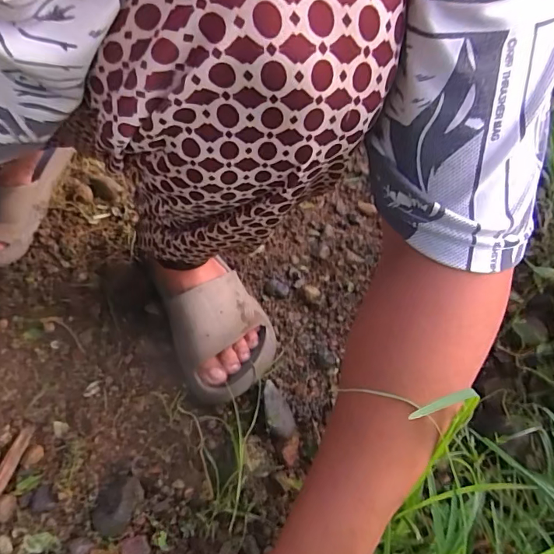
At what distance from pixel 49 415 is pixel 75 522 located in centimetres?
11.6

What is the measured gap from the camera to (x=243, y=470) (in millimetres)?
429

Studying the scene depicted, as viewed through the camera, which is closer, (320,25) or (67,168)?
(320,25)

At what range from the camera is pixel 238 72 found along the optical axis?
0.571ft

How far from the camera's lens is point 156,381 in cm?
50.2

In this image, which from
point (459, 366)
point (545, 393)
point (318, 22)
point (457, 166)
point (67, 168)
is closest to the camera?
point (318, 22)

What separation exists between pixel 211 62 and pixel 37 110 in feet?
0.35

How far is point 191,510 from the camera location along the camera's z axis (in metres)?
0.42

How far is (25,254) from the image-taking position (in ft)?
1.98

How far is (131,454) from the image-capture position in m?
0.45

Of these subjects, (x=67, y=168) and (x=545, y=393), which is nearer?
(x=545, y=393)

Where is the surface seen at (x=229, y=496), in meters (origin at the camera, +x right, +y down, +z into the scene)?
(-0.045, 0.206, 0.414)

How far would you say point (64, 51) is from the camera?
7.36 inches

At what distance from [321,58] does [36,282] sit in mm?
527

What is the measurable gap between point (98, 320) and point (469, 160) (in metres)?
0.47

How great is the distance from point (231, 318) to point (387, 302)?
26.0 cm

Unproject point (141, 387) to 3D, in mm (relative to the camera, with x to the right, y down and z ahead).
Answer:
(-152, 124, 497)

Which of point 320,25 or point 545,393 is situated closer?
point 320,25

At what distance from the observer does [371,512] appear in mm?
263

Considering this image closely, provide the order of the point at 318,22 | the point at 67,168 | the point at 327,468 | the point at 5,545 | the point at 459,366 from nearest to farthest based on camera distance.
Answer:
1. the point at 318,22
2. the point at 459,366
3. the point at 327,468
4. the point at 5,545
5. the point at 67,168

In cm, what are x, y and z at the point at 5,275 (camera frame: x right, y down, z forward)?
(-34.0, -0.1, 56.2)

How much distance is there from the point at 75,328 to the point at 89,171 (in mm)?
270

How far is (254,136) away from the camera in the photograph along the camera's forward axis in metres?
0.20
